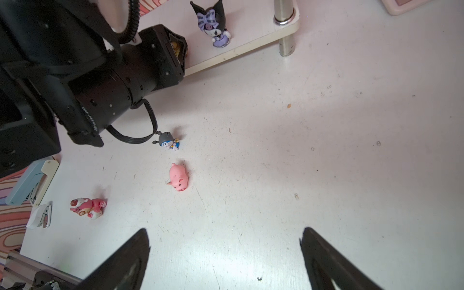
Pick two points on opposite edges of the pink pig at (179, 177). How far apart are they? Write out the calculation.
True size: about 3.5 cm
Opposite edges: (169, 176), (188, 179)
Apparent size = sqrt((188 - 169)^2 + (179 - 176)^2) = 19 px
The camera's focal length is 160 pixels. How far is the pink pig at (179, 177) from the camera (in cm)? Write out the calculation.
Depth = focal length * true size / apparent size = 160 * 3.5 / 19 = 29.5 cm
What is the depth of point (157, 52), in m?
0.21
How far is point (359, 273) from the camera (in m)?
0.06
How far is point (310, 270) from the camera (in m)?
0.09
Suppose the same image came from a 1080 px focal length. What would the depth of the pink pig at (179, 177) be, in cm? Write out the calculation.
Depth = focal length * true size / apparent size = 1080 * 3.5 / 19 = 198.9 cm
